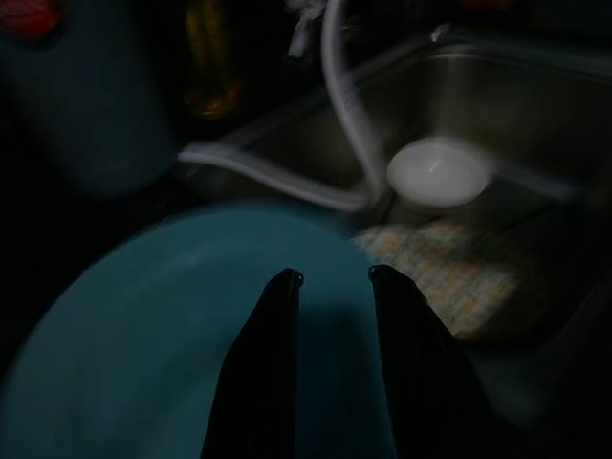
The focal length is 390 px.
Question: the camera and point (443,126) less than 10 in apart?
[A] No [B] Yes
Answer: A

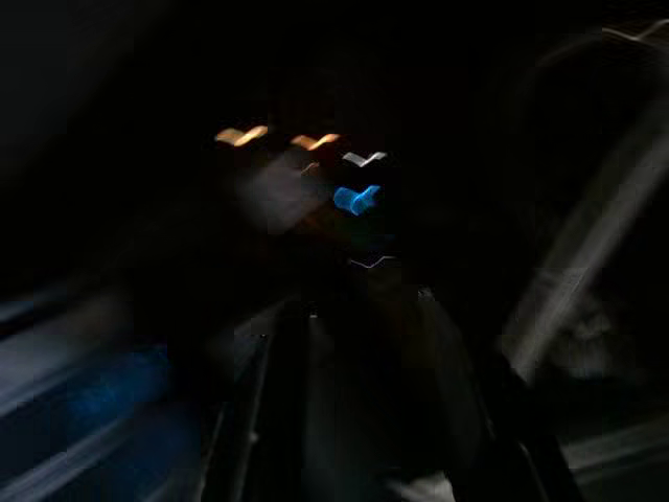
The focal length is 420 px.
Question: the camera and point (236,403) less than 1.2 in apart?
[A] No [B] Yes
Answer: A

